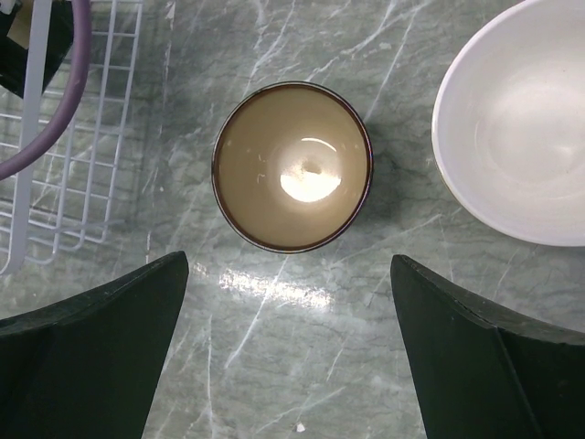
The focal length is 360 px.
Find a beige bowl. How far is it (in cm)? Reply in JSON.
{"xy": [291, 168], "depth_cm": 29.1}
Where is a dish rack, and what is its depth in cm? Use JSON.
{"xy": [58, 205], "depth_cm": 38.2}
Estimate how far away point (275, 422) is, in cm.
30.6
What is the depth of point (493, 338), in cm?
7.0
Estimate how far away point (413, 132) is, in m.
0.27
